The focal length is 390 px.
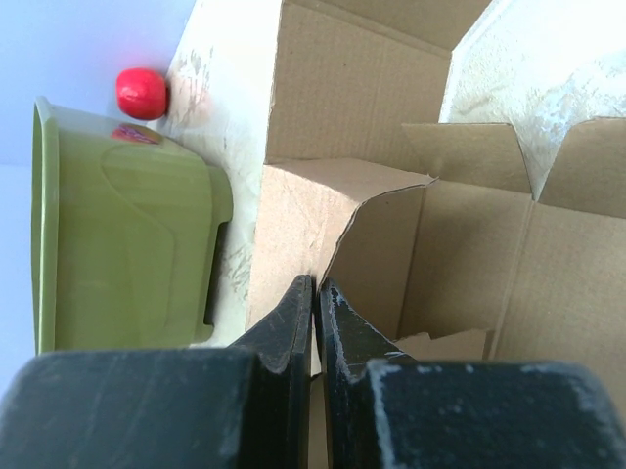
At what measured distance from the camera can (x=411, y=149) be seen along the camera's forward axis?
0.676 ft

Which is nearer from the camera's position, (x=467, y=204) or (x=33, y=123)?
(x=467, y=204)

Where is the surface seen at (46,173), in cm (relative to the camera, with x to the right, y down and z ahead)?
(-21.0, -5.1, 29.1)

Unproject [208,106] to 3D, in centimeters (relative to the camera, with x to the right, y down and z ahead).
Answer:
(-13.6, -16.3, 46.7)

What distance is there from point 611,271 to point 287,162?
0.14 m

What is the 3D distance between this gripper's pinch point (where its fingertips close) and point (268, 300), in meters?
0.03

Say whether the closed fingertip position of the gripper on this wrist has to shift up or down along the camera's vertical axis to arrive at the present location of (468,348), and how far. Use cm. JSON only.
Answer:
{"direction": "down", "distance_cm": 3.6}

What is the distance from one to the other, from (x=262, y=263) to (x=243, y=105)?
0.915ft

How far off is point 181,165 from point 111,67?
0.33 metres

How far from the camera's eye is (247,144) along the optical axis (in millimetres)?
387

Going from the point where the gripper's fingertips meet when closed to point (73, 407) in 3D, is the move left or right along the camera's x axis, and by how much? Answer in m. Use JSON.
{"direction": "left", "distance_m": 0.019}

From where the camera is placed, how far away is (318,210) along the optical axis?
5.40 inches

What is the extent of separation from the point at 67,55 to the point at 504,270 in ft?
2.11

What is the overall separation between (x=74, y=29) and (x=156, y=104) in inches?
5.17

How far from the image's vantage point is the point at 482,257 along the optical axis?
191mm

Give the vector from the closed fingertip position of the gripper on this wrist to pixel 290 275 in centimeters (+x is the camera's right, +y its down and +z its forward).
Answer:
(-1.0, -0.4, 0.3)

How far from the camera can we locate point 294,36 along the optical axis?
16.2 centimetres

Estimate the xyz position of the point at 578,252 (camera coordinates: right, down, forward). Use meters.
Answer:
(0.107, 0.005, 0.158)

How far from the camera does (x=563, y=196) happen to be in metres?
0.16

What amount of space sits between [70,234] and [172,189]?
0.09 metres

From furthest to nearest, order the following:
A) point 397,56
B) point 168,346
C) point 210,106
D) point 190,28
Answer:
1. point 190,28
2. point 210,106
3. point 168,346
4. point 397,56

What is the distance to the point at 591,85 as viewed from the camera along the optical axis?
0.510 ft

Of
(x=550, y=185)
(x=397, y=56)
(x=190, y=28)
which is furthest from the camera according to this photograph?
(x=190, y=28)

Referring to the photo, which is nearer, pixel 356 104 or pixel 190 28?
pixel 356 104

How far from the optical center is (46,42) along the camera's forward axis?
0.52 metres

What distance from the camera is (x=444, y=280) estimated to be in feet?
0.68

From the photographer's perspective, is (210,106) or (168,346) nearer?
(168,346)
